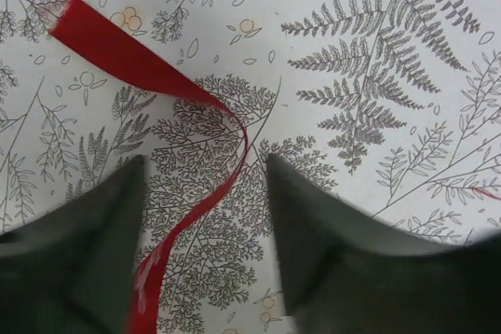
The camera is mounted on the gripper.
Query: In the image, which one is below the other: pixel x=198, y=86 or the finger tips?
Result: the finger tips
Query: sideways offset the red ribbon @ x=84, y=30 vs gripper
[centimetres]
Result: left 6.9 centimetres
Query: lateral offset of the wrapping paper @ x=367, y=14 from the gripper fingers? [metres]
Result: right 0.087 metres
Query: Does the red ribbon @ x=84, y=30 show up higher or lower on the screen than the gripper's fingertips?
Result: higher
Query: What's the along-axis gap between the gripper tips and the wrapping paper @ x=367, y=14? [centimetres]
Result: 10.0 centimetres
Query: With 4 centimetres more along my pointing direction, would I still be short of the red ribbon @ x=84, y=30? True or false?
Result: true
